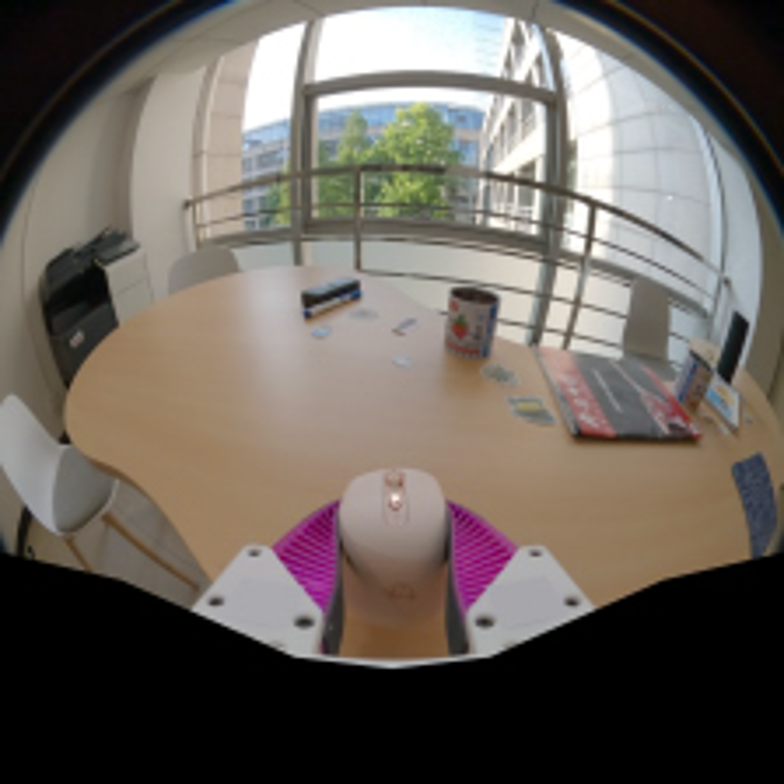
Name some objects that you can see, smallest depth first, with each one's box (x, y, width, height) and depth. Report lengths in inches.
1. small sticker: [508, 396, 48, 28]; 13.4 in
2. strawberry print mug: [444, 287, 56, 70]; 15.2 in
3. small sticker: [480, 364, 38, 21]; 15.7 in
4. small sticker: [392, 318, 24, 18]; 19.8 in
5. white chair: [168, 245, 70, 49]; 43.8 in

